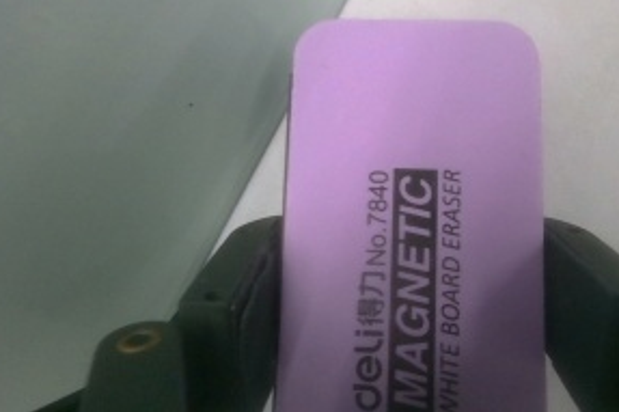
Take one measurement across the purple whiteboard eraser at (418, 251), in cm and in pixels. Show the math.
Actual size ≈ 4.4 cm
Opposite edges: (283, 251), (540, 251)
Apparent size = 540 − 283 = 257 px
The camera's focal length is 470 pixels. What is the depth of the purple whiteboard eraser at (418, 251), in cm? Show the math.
Depth = focal length × actual size / apparent size = 470 × 4.4 / 257 = 8.0 cm
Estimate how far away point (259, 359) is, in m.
0.074
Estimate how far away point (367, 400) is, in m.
0.076
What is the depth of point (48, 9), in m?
0.069
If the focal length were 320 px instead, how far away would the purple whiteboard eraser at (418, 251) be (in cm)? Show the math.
Depth = focal length × actual size / apparent size = 320 × 4.4 / 257 = 5.5 cm
